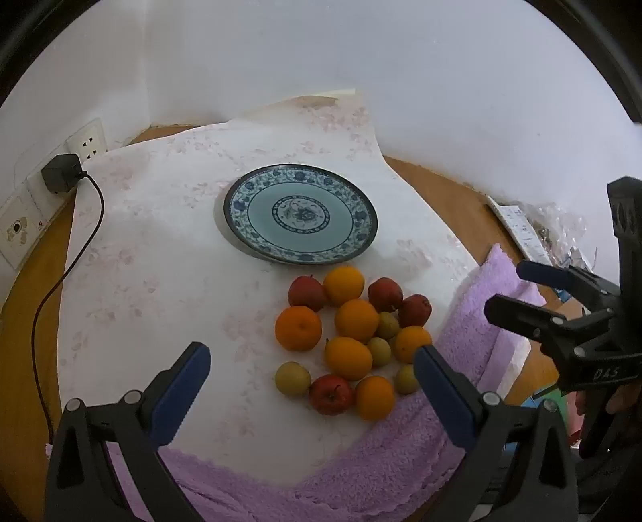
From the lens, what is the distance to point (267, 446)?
0.483ft

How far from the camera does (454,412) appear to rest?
6.5 centimetres

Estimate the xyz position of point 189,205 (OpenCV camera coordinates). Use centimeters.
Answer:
(-15.0, -8.4, 27.1)

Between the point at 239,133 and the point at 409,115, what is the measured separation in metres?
0.321

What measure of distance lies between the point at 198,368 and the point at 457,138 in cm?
55.5

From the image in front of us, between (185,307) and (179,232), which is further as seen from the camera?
(179,232)

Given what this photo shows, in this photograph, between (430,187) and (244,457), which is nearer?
(244,457)

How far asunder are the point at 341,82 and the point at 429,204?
0.266 m

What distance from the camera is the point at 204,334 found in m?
0.188

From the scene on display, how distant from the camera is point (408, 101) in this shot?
0.348m

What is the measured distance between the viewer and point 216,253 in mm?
237

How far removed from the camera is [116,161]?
26.1 centimetres

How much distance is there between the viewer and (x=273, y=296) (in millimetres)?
222

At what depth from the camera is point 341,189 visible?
319 millimetres

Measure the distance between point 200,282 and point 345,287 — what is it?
133 millimetres

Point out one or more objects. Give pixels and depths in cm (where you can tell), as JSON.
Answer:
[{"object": "round blue-patterned ceramic plate", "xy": [301, 215], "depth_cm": 28.6}, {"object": "white flowered cloth", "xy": [160, 240], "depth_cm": 23.4}, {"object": "purple fluffy towel", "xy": [481, 304]}]

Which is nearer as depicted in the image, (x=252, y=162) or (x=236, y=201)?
(x=236, y=201)

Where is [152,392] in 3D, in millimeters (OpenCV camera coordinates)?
(-52, 39, 62)
